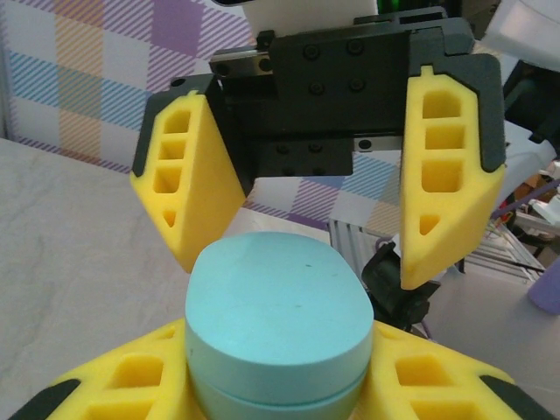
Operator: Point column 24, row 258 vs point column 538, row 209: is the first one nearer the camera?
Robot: yep
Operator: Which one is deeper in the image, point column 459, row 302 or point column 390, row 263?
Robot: Point column 459, row 302 is the farther one.
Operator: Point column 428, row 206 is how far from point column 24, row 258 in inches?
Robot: About 20.8 inches.
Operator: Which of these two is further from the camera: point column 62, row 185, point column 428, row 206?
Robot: Farther: point column 62, row 185
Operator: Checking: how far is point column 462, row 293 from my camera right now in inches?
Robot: 26.5 inches from the camera.
